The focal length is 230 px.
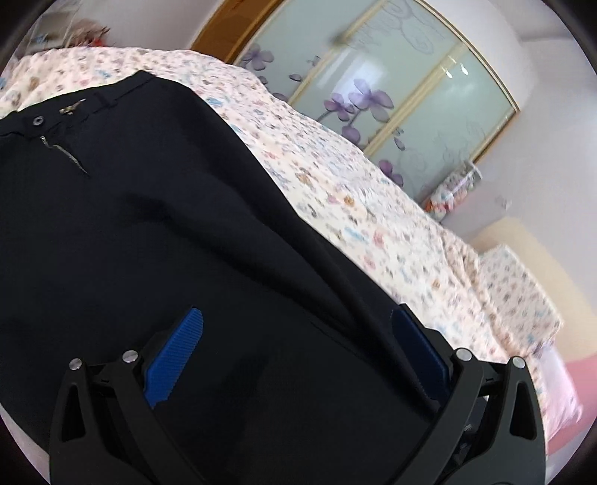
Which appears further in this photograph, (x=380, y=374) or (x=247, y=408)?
(x=380, y=374)

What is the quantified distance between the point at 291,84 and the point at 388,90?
2.906 feet

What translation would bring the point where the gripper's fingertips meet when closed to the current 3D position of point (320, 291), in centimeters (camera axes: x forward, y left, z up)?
(5.8, -1.9, -0.6)

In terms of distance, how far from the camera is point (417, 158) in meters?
1.884

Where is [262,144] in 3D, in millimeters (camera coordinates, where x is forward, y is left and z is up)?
(417, 71, 196)

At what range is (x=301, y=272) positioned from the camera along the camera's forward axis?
0.191 meters

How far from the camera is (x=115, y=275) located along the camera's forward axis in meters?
0.110

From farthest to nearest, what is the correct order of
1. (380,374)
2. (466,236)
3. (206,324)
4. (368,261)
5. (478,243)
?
(466,236) > (478,243) > (368,261) > (380,374) > (206,324)

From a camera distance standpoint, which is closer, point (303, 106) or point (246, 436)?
point (246, 436)

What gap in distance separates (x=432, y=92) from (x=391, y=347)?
2.322 metres

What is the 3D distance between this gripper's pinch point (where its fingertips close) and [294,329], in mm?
48

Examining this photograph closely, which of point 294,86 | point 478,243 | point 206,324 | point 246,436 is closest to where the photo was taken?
point 246,436

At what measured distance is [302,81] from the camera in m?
1.708

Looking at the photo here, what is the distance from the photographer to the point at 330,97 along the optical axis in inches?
68.88

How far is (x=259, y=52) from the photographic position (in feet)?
5.215

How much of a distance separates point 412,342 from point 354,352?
0.349ft

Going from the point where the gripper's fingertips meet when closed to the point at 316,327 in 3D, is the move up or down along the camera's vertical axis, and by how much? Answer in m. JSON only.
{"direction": "down", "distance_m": 0.034}

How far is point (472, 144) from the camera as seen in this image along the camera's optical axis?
5.425ft

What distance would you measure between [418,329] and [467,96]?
2567 mm

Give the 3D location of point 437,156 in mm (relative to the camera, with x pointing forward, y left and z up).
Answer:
(1822, -1359, 859)

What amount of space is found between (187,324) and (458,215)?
7.205ft

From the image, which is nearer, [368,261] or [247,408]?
[247,408]

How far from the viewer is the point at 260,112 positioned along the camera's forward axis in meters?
0.604

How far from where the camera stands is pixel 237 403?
0.111 metres

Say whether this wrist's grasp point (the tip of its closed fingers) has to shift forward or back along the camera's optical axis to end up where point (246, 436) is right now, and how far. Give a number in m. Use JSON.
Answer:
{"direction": "back", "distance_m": 0.034}

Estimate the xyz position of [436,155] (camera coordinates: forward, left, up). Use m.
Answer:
(1.816, -1.352, 0.868)

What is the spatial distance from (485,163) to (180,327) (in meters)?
2.586
